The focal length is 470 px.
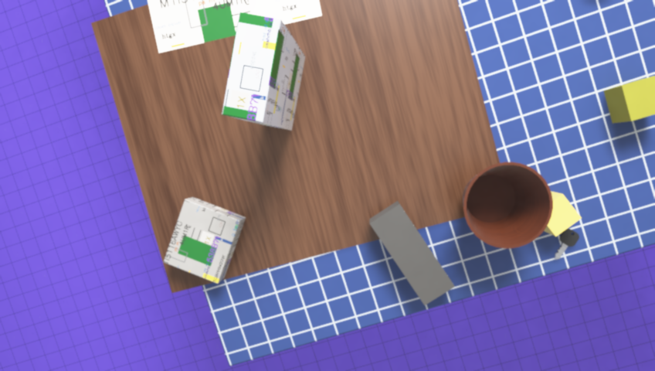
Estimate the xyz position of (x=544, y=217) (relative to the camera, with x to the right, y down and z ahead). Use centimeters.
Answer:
(23.0, 3.4, 49.7)

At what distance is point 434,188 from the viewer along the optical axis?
574mm

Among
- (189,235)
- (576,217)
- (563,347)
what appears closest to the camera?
(576,217)

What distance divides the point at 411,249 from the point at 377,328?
880 millimetres

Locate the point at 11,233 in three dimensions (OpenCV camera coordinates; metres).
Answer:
(-0.964, 0.145, 1.430)

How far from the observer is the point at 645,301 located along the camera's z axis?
128.8cm

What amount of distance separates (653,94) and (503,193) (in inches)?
7.35

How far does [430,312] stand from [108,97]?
44.25 inches

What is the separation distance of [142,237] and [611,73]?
125.6 centimetres

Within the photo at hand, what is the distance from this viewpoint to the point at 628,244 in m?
0.561

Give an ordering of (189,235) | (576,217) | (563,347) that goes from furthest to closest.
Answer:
(563,347), (189,235), (576,217)

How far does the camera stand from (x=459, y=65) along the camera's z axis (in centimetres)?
56.1

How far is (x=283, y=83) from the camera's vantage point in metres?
0.475

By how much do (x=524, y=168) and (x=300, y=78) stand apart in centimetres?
27.6

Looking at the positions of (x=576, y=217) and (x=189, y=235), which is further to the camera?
(x=189, y=235)

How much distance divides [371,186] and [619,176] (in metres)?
0.293

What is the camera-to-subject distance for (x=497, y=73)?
560 mm

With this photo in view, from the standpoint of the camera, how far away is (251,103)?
1.375ft

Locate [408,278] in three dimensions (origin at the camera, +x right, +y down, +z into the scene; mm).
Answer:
(95, 109, 548)

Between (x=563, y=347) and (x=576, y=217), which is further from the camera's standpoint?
(x=563, y=347)

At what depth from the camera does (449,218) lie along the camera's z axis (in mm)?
575

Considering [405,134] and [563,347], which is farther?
[563,347]

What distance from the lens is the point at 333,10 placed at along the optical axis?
1.866 ft
